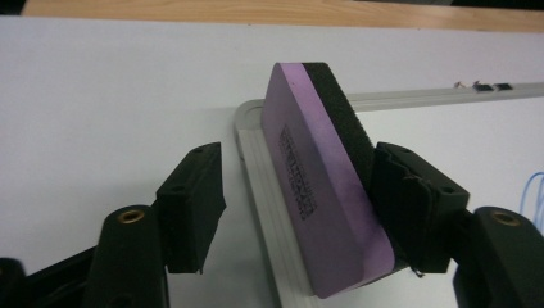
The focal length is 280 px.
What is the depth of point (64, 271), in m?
0.061
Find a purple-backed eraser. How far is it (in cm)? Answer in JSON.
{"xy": [348, 254], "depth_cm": 9.8}
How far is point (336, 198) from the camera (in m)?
0.102
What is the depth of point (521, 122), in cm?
23.1
